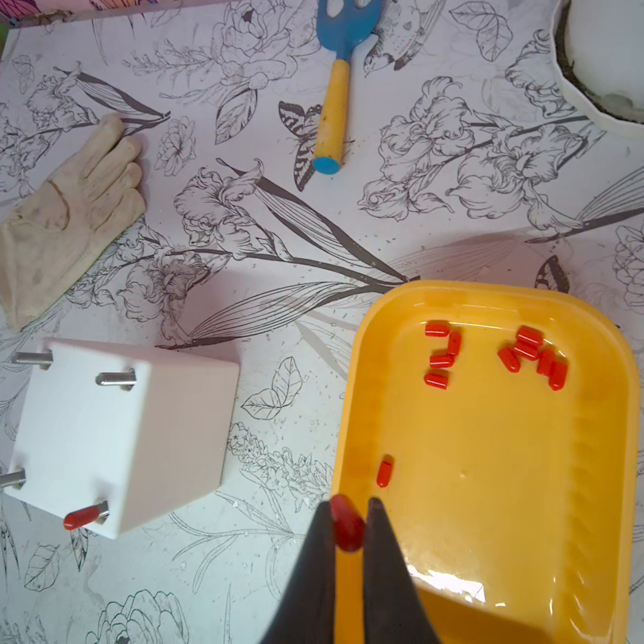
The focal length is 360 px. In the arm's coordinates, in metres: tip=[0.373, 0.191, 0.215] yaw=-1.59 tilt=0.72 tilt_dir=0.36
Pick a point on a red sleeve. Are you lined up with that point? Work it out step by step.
Red sleeve: at (345, 532)
Where the gripper would land if it went straight down: (427, 437)
Error right in the image ≈ 0.001 m
Error up in the image ≈ -0.001 m
Image right, in the arm's axes = (cos(yaw), sin(yaw)) = (cos(-1.59), sin(-1.59)) = (-0.019, -1.000)
Image up, in the arm's axes = (-sin(yaw), cos(yaw)) = (1.000, -0.019)
Move = error right × image right + error up × image up = 0.001 × (-0.019, -1.000) + (-0.001) × (1.000, -0.019) = (-0.001, -0.001) m
Target = tip + move = (0.373, 0.191) + (-0.001, -0.001) = (0.372, 0.190) m
Distance to move = √((-0.001)² + (-0.001)²) = 0.001 m
Lined up (within 0.02 m)? 0.001 < 0.02, so yes
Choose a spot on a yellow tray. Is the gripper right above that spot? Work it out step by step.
Yellow tray: at (511, 502)
Where the gripper would land if it went straight down: (427, 437)
Error right in the image ≈ 0.058 m
Error up in the image ≈ -0.041 m
Image right, in the arm's axes = (cos(yaw), sin(yaw)) = (cos(-1.59), sin(-1.59)) = (-0.019, -1.000)
Image up, in the arm's axes = (-sin(yaw), cos(yaw)) = (1.000, -0.019)
Move = error right × image right + error up × image up = 0.058 × (-0.019, -1.000) + (-0.041) × (1.000, -0.019) = (-0.042, -0.057) m
Target = tip + move = (0.373, 0.191) + (-0.042, -0.057) = (0.331, 0.134) m
Distance to move = √((-0.042)² + (-0.057)²) = 0.071 m
Lined up (within 0.02 m)? 0.071 ≥ 0.02, so no
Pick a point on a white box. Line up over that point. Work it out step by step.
White box: at (131, 434)
Where the gripper would land if it went straight down: (427, 437)
Error right in the image ≈ -0.178 m
Error up in the image ≈ 0.004 m
Image right, in the arm's axes = (cos(yaw), sin(yaw)) = (cos(-1.59), sin(-1.59)) = (-0.019, -1.000)
Image up, in the arm's axes = (-sin(yaw), cos(yaw)) = (1.000, -0.019)
Move = error right × image right + error up × image up = -0.178 × (-0.019, -1.000) + 0.004 × (1.000, -0.019) = (0.007, 0.178) m
Target = tip + move = (0.373, 0.191) + (0.007, 0.178) = (0.380, 0.369) m
Distance to move = √(0.007² + 0.178²) = 0.178 m
Lined up before the move (within 0.02 m)? 0.178 ≥ 0.02, so no
